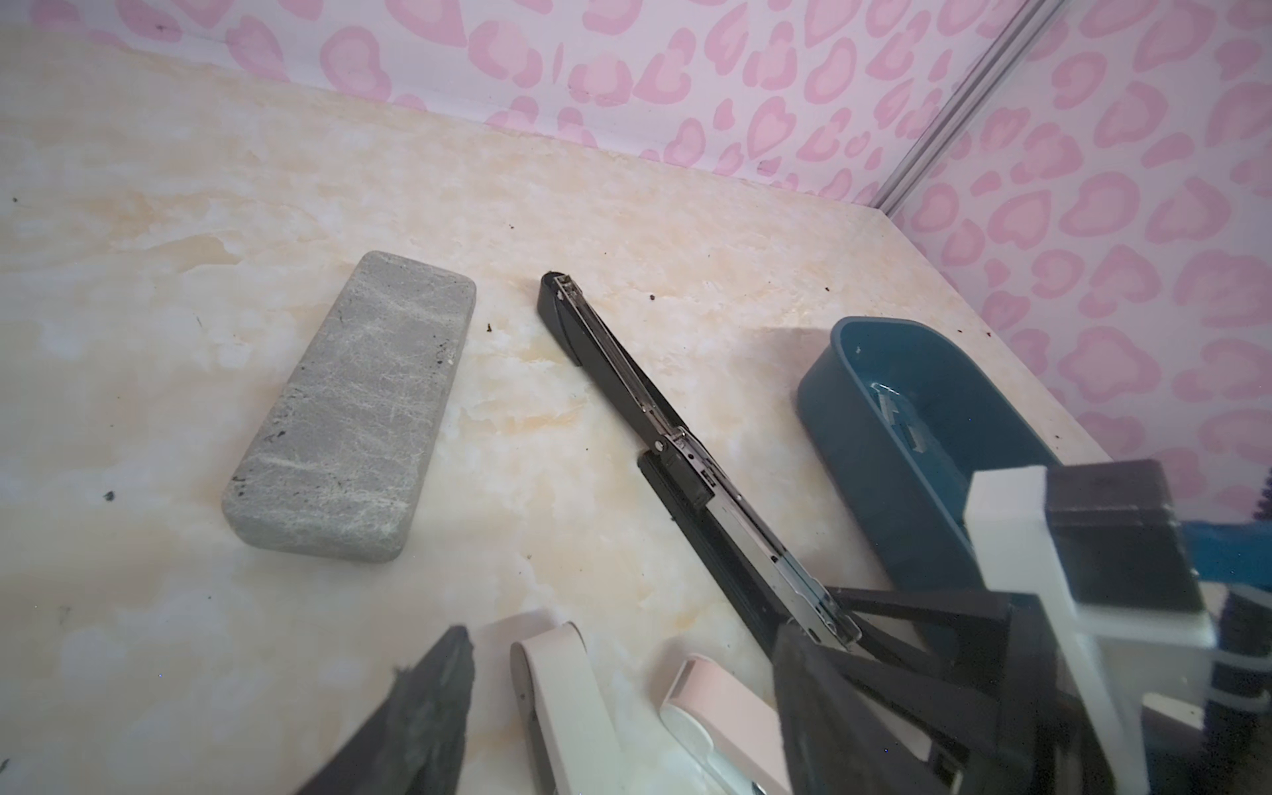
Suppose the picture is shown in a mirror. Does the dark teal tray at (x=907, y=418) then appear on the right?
no
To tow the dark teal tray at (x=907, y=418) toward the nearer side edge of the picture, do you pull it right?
yes
